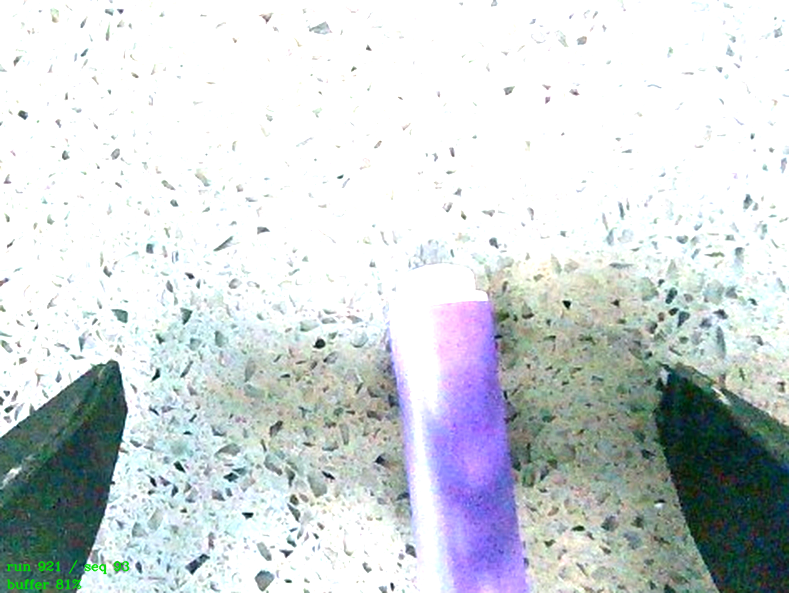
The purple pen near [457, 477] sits 17 mm from the gripper's fingertips.
